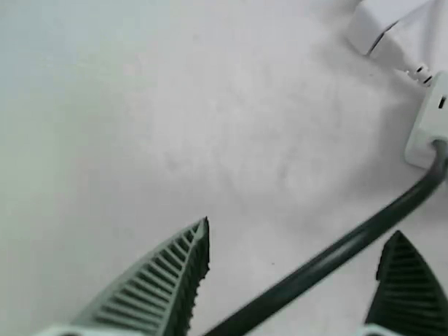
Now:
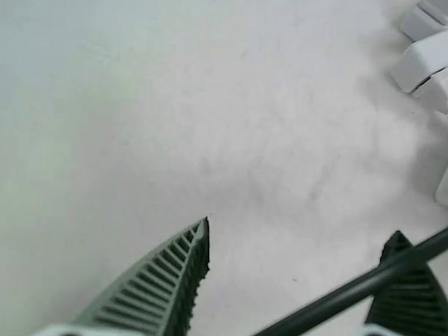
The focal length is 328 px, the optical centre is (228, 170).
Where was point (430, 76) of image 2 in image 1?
[384, 33]
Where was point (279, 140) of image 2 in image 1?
[239, 124]
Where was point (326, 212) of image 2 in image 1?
[297, 191]
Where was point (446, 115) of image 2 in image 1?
[406, 72]
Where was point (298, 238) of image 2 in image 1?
[271, 223]
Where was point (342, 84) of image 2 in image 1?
[296, 56]
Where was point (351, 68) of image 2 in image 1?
[304, 38]
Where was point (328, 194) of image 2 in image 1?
[296, 172]
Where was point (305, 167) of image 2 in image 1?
[270, 148]
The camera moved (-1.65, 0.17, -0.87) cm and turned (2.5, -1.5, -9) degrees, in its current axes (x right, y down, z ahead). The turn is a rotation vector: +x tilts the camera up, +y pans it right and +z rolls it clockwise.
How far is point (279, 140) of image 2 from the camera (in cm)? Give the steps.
Match in image 1: (239, 124)
Lens distortion: small
With the camera's turn undone = (239, 124) rotated by (-2.5, 1.5, 9) degrees = (253, 141)
Parallax in x = 253 - 279 = -26 px
Pixels from centre = 253 - 228 = 25 px
Depth = (focal length × move right - pixels from centre × move ahead) / parallax = (328 × (-1.65) - 25 × (-0.87)) / (-26) = (-541.2 - (-21.75)) / (-26) = -519.45 / (-26) = 20.0 cm
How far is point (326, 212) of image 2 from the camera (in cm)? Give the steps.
Match in image 1: (297, 191)
Lens distortion: small
With the camera's turn undone = (297, 191) rotated by (-2.5, 1.5, 9) degrees = (301, 217)
Parallax in x = 301 - 326 = -25 px
Pixels from centre = 301 - 228 = 73 px
Depth = (focal length × move right - pixels from centre × move ahead) / parallax = (328 × (-1.65) - 73 × (-0.87)) / (-25) = (-541.2 - (-63.51)) / (-25) = -477.69 / (-25) = 19.1 cm
